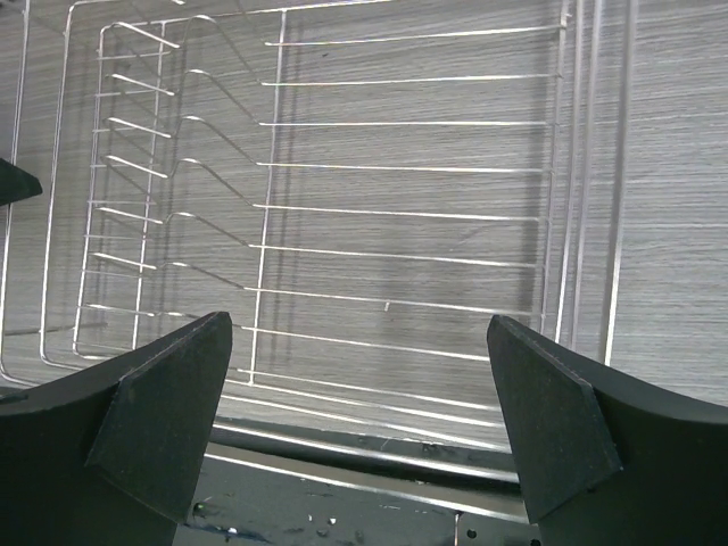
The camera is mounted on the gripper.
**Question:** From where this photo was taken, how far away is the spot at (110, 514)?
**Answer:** Around 8 cm

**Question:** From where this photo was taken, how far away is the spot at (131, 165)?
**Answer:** Around 38 cm

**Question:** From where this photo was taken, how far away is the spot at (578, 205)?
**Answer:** Around 29 cm

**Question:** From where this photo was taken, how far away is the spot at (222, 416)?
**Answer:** Around 36 cm

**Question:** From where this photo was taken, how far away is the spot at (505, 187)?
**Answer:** Around 30 cm

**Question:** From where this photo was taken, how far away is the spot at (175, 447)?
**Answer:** Around 11 cm

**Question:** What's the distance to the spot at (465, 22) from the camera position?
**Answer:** Around 31 cm

